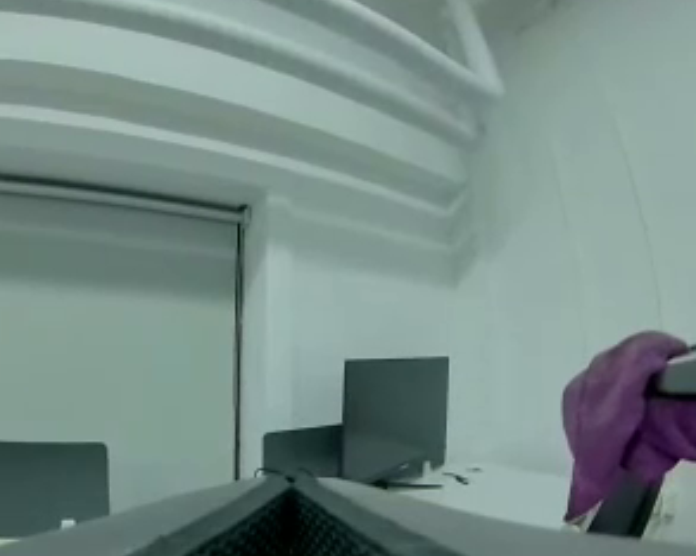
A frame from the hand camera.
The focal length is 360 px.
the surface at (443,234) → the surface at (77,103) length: 63.5 inches
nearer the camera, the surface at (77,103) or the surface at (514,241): The surface at (77,103)
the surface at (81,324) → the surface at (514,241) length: 69.7 inches
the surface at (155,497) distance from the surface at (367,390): 30.6 inches
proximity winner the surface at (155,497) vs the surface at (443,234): The surface at (155,497)
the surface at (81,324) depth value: 36.1 inches
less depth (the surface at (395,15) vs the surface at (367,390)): The surface at (367,390)
